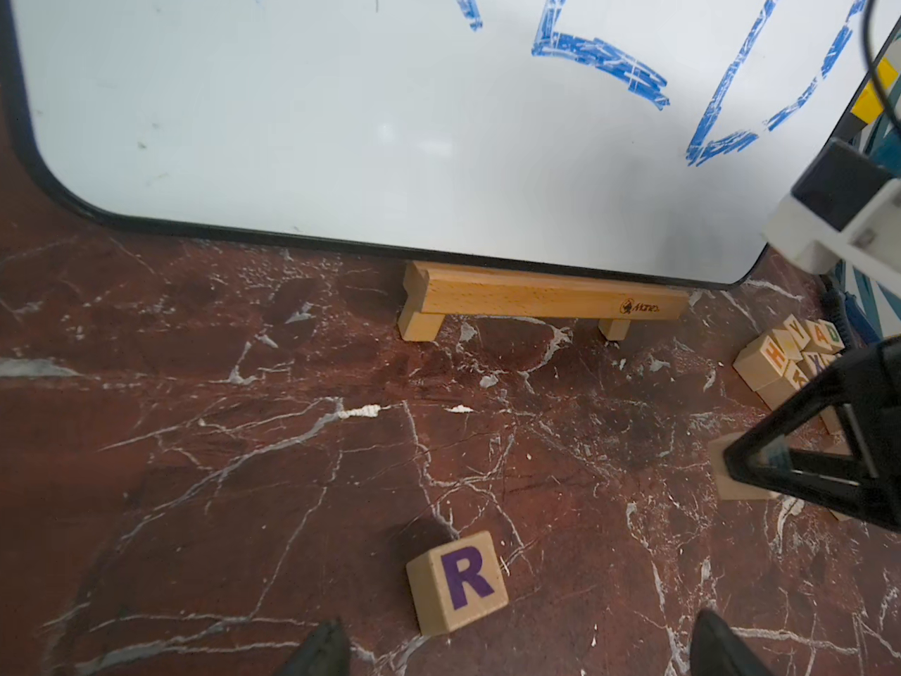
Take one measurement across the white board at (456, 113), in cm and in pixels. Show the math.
True span ≈ 41.8 cm
Edges: (28, 113), (842, 113)
Span in pixels = 842 − 28 = 814 px
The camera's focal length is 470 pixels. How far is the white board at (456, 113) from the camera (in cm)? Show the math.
Distance from the camera = focal length × true span / span in pixels = 470 × 41.8 / 814 = 24.1 cm
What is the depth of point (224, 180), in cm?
17.2
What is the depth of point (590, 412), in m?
0.312
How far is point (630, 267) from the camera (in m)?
0.309
